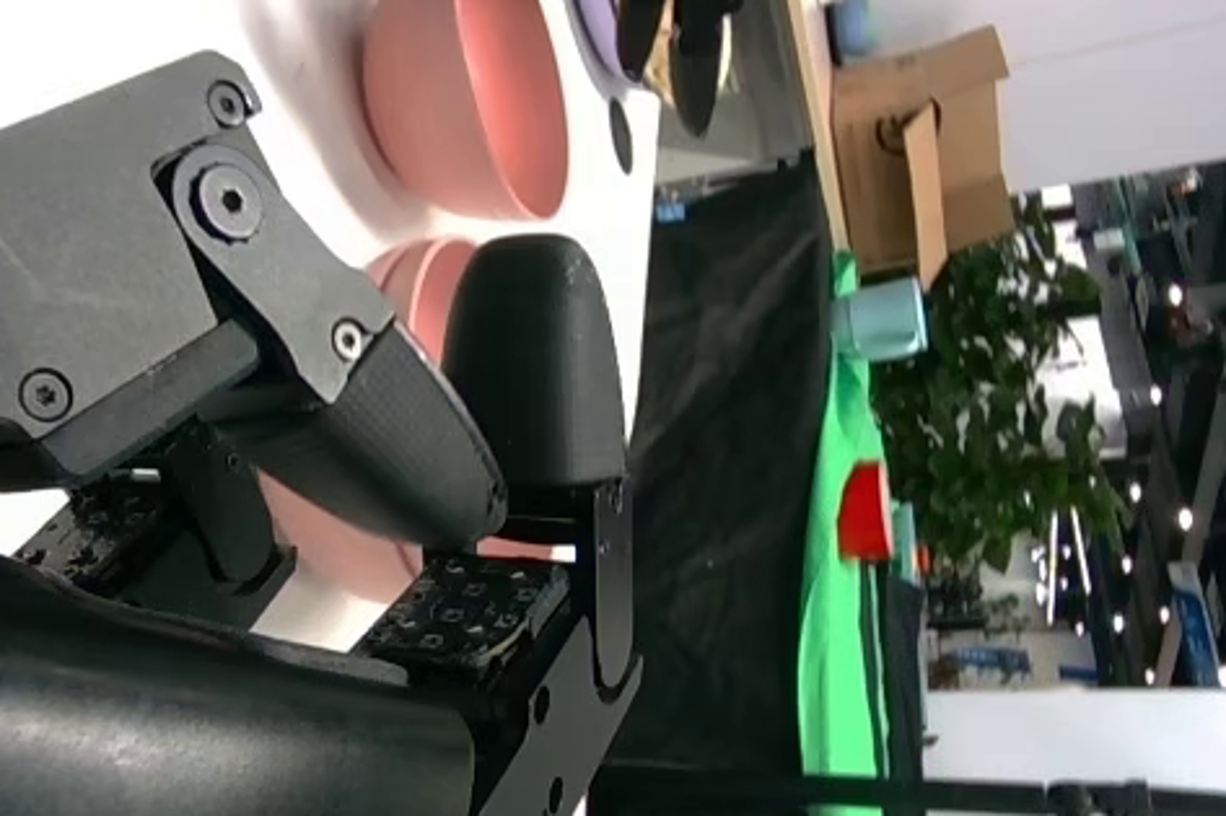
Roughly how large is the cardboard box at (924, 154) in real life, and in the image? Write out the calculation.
Real size ≈ 38.5 cm
Edge pixels: (916, 53), (935, 277)
Apparent size = √((935 − 916)² + (277 − 53)²) = 225 px
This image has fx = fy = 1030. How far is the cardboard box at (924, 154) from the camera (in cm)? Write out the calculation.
Depth = focal length × real size / apparent size = 1030 × 38.5 / 225 = 176.2 cm
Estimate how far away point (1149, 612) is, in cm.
486.8
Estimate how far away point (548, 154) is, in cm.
44.7
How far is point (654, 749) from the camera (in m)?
0.905
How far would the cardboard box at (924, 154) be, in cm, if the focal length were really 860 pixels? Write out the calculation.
Depth = focal length × real size / apparent size = 860 × 38.5 / 225 = 147.2 cm
